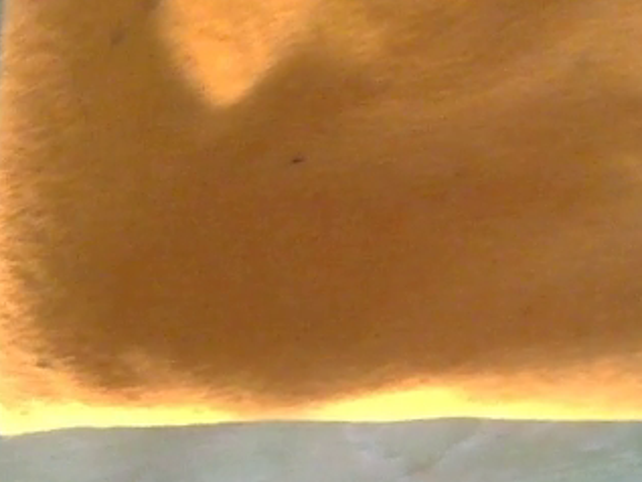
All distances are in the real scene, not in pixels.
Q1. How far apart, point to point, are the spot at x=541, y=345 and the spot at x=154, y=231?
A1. Just about 0.068m.

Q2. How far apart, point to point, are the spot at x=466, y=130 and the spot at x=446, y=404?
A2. Just about 0.045m.

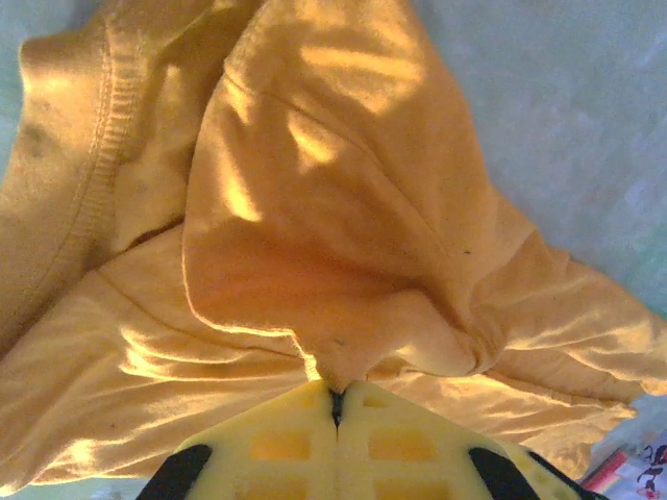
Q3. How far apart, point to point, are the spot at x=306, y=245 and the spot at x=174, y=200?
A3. Just about 0.049m.

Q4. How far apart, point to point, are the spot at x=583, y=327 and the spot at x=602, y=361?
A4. Just about 0.104m.

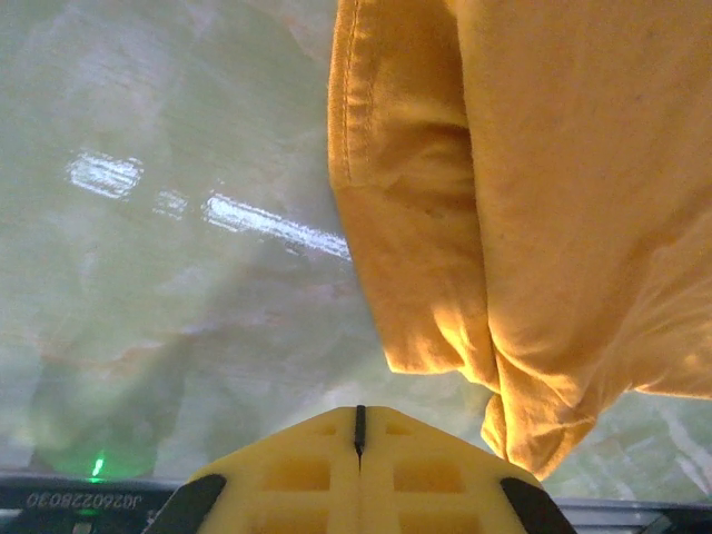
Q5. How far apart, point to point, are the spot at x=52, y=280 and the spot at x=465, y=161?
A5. Just about 0.146m.

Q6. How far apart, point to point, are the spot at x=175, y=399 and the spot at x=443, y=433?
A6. Just about 0.151m.

